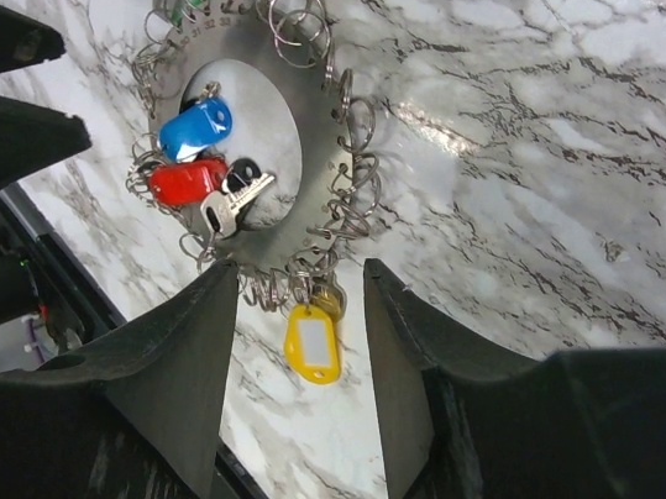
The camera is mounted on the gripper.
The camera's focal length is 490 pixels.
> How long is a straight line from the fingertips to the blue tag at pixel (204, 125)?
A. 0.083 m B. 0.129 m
B. 0.129 m
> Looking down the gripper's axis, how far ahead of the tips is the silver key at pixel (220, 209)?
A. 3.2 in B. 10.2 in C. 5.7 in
A. 3.2 in
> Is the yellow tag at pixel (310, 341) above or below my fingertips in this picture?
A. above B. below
B. below
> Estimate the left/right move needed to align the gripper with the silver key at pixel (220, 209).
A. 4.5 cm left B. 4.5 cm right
A. 4.5 cm left
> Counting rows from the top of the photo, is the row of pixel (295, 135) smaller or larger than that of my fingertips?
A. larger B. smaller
B. smaller
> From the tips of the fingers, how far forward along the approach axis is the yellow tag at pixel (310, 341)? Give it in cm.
2.2 cm
